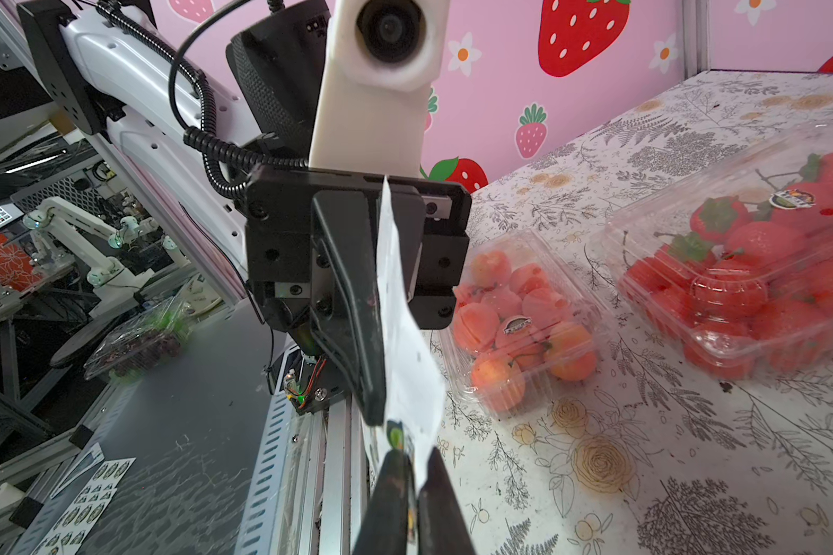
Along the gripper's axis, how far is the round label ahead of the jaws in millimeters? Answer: 181 millimetres
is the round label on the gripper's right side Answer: yep
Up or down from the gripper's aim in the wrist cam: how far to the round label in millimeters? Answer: 18 millimetres up
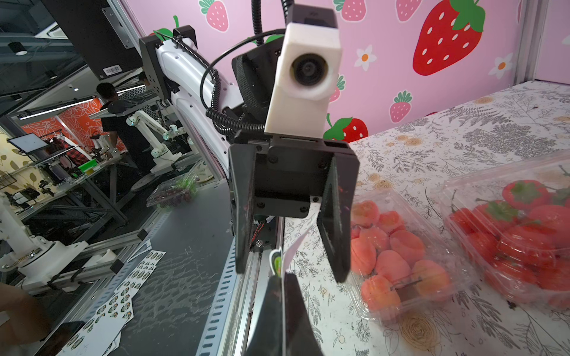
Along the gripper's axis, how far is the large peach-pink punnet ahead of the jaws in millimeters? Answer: 137 millimetres
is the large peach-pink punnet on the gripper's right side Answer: yep
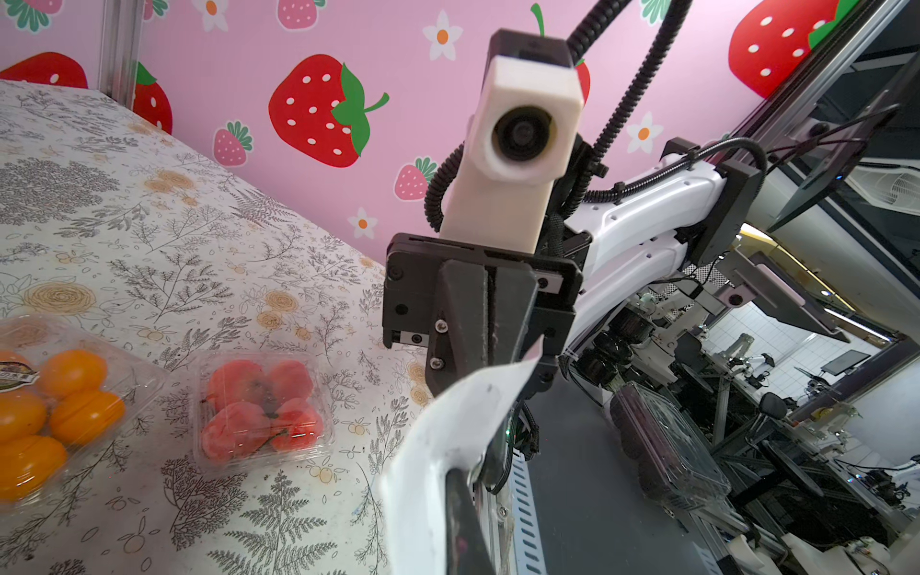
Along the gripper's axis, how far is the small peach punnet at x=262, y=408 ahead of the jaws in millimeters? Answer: 126 millimetres
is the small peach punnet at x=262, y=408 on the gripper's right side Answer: nope
